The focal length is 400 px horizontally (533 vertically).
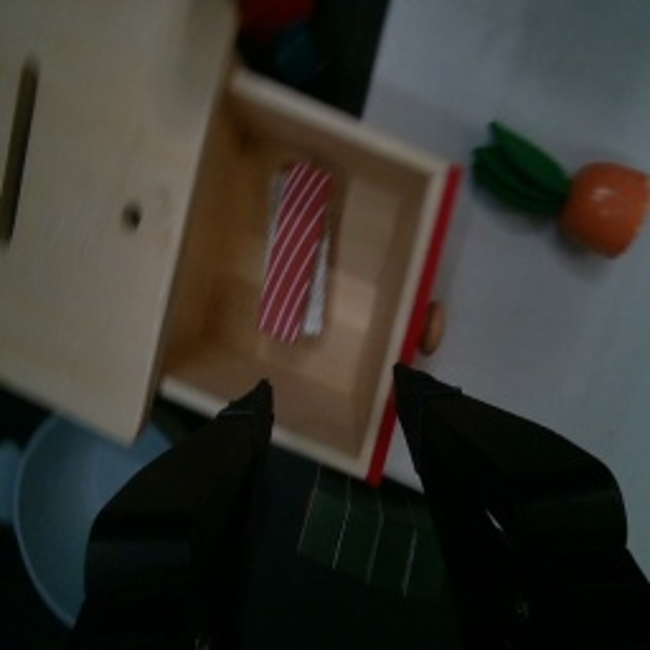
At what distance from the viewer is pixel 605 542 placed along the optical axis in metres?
0.07

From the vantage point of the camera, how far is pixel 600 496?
0.237 feet

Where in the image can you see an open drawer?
(295, 267)

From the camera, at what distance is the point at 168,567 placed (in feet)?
0.23

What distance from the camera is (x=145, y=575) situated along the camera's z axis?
6.9 centimetres

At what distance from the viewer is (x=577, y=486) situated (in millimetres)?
73

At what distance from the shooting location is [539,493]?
0.07 meters
